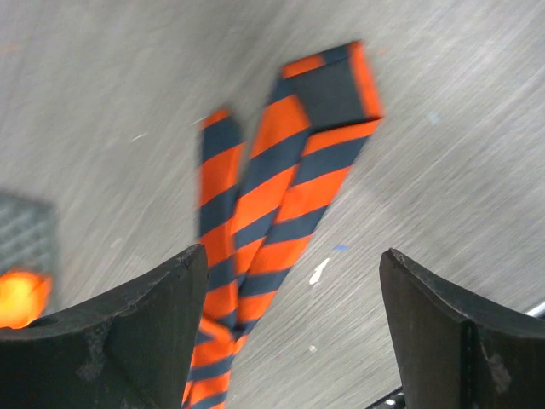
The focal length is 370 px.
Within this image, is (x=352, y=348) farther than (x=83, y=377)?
Yes

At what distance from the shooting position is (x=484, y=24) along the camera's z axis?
200 millimetres

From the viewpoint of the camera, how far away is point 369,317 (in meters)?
0.31

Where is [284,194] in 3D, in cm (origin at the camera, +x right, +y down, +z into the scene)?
(0.9, -0.7, 26.3)

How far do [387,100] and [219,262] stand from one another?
17.1 centimetres

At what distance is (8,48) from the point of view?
247 mm

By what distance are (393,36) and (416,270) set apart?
0.517ft

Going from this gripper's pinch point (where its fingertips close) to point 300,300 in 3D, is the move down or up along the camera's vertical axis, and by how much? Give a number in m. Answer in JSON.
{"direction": "down", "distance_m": 0.062}

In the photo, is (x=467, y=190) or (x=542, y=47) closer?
(x=542, y=47)

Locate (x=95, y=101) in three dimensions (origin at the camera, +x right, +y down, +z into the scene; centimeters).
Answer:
(-11.8, -6.9, 25.5)

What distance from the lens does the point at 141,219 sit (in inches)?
11.60

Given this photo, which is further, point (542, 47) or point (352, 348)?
point (352, 348)

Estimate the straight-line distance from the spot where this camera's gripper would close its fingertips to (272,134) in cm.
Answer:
11.8

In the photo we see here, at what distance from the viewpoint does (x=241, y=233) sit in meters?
0.28

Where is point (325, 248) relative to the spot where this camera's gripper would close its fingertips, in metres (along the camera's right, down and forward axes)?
(0.033, 0.014, 0.135)

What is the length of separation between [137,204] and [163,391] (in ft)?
0.68

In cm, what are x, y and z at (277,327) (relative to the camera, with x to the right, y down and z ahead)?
(0.5, 11.1, 33.1)

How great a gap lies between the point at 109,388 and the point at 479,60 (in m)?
0.24

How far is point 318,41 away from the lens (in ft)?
0.71

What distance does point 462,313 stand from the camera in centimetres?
7.6

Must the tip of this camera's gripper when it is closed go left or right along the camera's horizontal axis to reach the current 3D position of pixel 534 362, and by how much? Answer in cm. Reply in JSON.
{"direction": "right", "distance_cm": 2.9}

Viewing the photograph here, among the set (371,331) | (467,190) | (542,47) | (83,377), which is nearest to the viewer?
(83,377)

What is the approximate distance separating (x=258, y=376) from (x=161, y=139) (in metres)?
0.25

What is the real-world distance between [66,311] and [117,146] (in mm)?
203

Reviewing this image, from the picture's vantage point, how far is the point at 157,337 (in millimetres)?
98

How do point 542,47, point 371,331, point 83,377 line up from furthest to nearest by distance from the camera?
point 371,331, point 542,47, point 83,377

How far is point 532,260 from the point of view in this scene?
0.867 feet
